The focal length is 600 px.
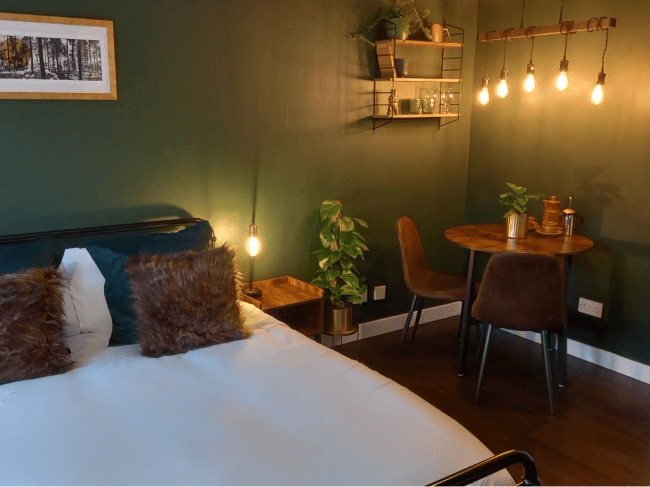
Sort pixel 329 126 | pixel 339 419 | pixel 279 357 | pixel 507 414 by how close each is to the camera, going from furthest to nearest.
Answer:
pixel 329 126, pixel 507 414, pixel 279 357, pixel 339 419

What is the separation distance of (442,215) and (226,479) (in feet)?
10.7

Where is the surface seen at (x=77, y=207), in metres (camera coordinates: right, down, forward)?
(-1.22, -0.18, 2.93)

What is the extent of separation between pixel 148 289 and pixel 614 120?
2.88m

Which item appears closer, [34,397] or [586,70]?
[34,397]

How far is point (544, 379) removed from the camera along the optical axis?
3.63 meters

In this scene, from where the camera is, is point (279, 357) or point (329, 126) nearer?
point (279, 357)

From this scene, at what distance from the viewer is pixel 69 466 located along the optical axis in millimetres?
1676

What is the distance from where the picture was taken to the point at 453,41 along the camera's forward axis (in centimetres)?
431

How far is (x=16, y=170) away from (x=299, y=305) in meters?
1.68

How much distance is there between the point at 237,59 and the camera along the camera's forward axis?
3326 mm

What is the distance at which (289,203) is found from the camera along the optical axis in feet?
12.2

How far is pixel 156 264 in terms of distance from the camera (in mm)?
2537

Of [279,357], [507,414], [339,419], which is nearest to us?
[339,419]

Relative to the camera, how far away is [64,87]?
2798 mm

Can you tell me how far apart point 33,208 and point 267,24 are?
1628mm

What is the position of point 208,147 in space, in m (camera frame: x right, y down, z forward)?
(-0.64, -0.53, 3.30)

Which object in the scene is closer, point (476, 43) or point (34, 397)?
point (34, 397)

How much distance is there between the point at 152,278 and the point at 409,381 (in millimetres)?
1767

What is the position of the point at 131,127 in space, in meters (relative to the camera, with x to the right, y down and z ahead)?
(-0.98, -0.59, 3.02)

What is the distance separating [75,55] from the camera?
281 centimetres

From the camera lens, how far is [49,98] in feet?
9.08

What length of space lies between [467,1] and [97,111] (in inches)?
108
